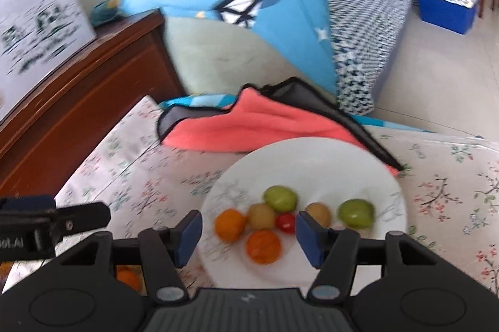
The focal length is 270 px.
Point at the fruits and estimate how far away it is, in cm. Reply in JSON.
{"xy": [269, 221], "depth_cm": 23.7}
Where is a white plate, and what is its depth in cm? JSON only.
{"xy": [322, 160], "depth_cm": 29.0}
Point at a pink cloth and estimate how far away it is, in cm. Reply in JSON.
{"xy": [251, 128], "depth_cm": 34.0}
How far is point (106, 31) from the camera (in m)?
0.427
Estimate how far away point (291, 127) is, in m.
0.324
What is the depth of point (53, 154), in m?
0.339
